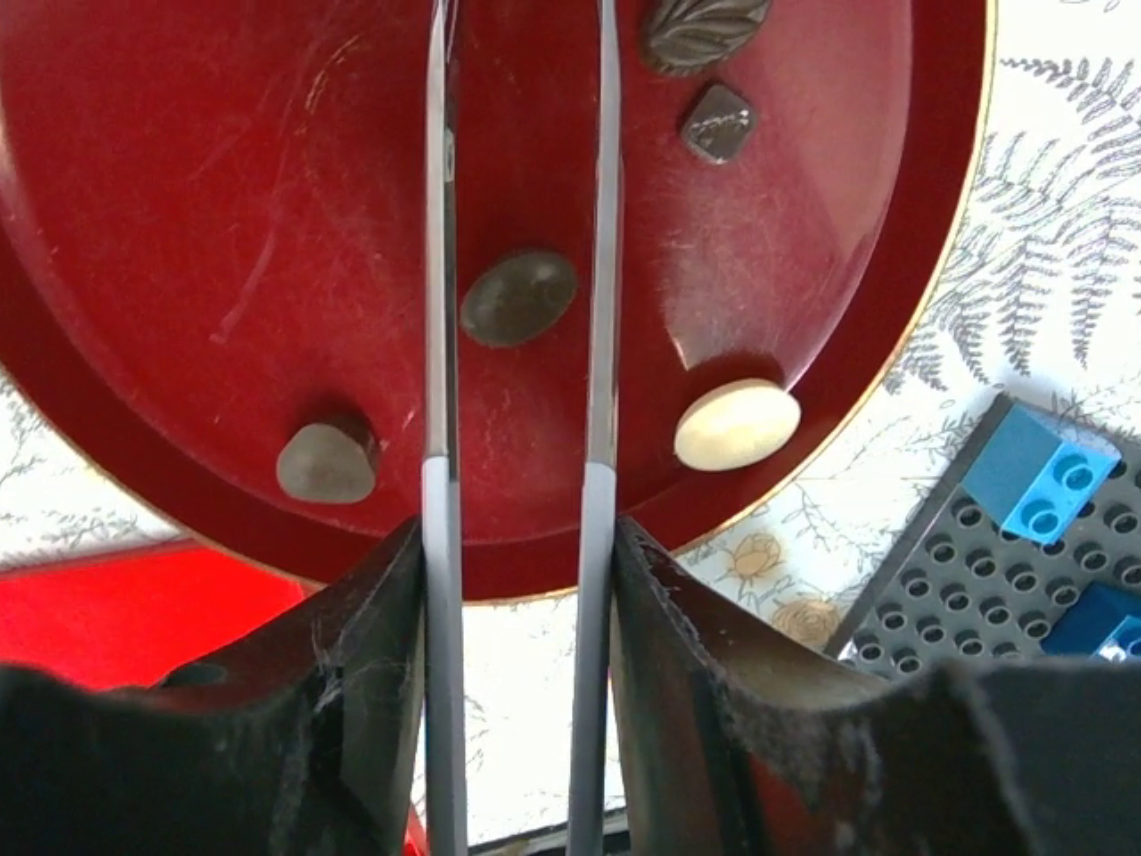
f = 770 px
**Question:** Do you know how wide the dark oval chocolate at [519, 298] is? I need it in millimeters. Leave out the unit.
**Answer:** 25

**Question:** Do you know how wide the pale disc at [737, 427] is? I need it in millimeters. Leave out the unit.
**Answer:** 28

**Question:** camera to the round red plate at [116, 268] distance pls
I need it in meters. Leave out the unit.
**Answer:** 0.253

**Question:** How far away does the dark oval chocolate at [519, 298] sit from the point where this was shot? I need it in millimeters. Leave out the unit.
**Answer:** 230

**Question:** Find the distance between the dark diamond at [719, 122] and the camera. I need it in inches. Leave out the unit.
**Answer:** 8.4

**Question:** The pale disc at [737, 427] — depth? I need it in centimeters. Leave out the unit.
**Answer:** 24.3

